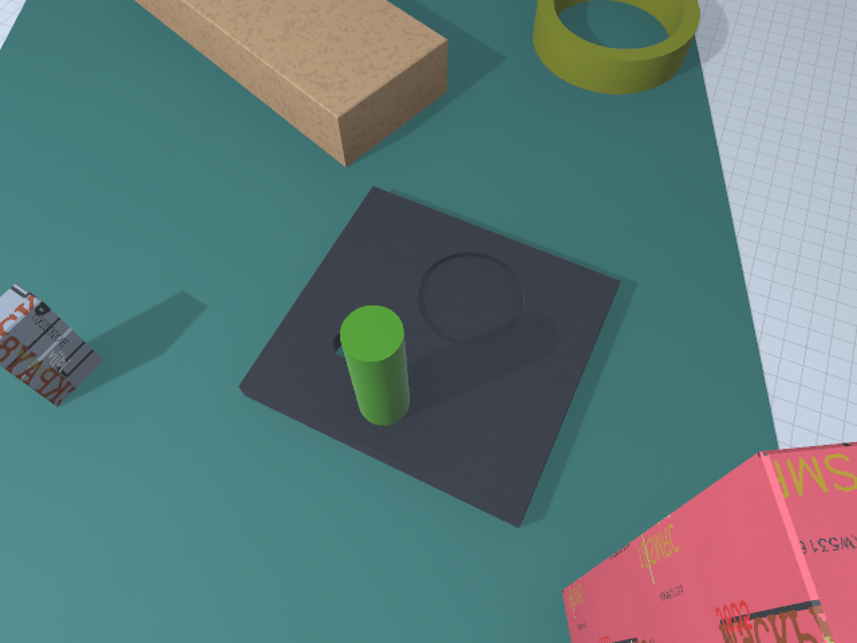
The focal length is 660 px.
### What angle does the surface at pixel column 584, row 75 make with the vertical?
0 deg

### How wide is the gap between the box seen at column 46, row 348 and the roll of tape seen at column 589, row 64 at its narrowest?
29.6 cm

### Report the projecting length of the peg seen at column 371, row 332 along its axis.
6.4 cm

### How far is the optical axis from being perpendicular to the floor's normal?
62 deg

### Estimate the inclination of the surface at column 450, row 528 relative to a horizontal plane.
0 deg

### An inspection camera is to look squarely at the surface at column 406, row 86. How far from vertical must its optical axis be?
90 deg

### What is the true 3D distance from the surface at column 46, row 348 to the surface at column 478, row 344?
18.3 cm

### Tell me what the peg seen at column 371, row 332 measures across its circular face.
2.2 cm

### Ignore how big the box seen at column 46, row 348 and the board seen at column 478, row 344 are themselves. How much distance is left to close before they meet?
7.1 cm

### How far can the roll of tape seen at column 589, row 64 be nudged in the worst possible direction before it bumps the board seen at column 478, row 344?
12.6 cm

